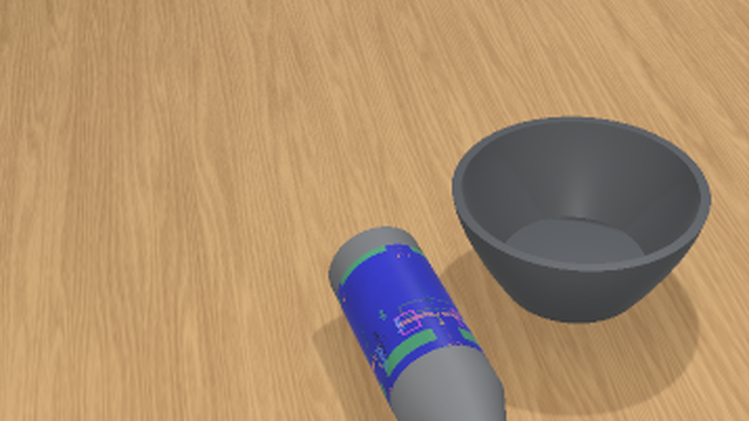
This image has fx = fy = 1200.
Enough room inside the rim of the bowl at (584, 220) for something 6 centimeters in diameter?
Yes.
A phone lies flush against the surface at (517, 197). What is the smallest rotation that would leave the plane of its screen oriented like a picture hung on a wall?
Approx. 27°.
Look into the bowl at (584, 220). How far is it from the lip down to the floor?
Approx. 5 centimeters.
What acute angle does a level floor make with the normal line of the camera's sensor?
Approx. 38°.
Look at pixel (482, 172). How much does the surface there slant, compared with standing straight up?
Approx. 18°.
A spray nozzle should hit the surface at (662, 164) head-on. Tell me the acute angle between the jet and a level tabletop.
Approx. 17°.
